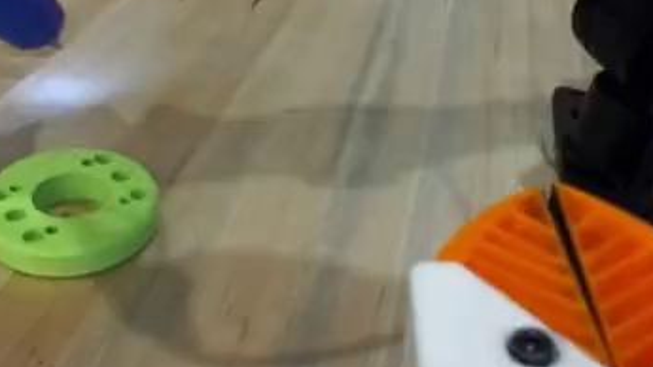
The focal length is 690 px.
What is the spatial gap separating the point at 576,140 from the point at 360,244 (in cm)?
18.7

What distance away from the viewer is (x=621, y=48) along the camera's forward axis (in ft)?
1.37

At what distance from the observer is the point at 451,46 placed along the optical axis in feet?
2.04

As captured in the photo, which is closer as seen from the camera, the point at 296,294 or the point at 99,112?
the point at 296,294

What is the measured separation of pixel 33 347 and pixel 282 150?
200 millimetres

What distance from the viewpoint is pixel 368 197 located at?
437mm

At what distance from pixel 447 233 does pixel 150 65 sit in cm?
26.3

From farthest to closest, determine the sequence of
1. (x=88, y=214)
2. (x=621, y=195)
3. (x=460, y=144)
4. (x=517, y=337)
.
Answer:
(x=460, y=144), (x=621, y=195), (x=88, y=214), (x=517, y=337)

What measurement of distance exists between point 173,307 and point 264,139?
15.6 cm

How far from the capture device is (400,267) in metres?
0.39

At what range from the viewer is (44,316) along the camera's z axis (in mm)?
338

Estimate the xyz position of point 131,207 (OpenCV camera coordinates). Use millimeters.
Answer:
(-103, 13, 376)

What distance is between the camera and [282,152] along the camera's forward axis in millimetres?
464

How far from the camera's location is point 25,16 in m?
0.32

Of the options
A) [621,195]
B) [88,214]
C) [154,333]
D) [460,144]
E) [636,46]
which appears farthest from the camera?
[460,144]

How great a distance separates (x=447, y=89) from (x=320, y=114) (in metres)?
0.12

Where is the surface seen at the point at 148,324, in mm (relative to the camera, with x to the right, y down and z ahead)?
(-85, 68, 341)

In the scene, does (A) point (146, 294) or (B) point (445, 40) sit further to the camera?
(B) point (445, 40)

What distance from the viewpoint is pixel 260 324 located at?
34.8 centimetres

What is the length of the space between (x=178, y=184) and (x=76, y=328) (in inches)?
4.57

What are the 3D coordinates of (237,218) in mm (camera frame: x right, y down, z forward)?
(-51, 20, 407)

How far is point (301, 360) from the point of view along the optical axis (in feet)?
1.09

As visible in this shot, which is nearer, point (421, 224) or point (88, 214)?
point (88, 214)
